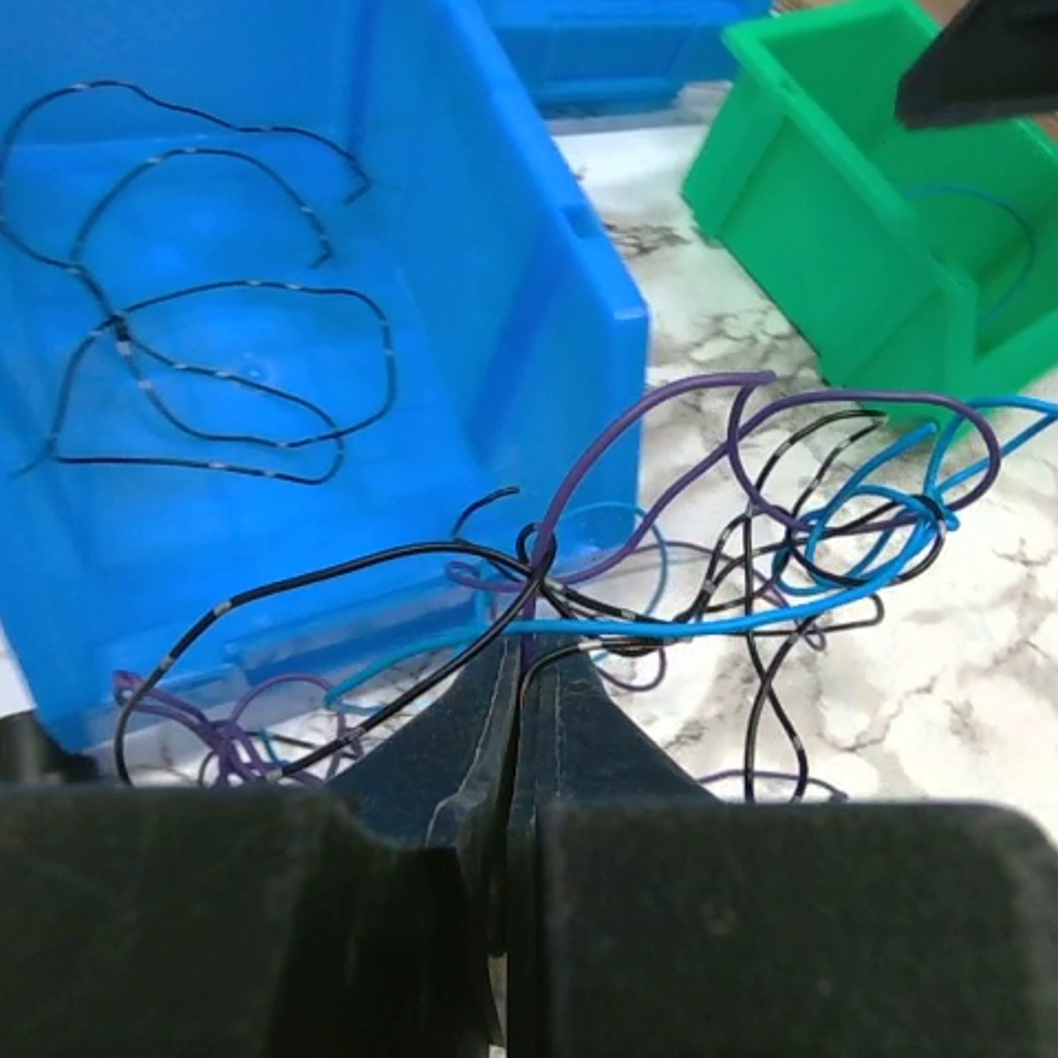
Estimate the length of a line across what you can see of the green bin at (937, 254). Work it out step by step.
Actual span ≈ 19.0 cm
Edge pixels: (731, 50), (1047, 370)
Span in pixels = √((1047 − 731)² + (370 − 50)²) = 450 px
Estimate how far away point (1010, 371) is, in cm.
35.9
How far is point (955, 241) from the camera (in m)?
0.41
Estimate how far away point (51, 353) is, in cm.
27.3
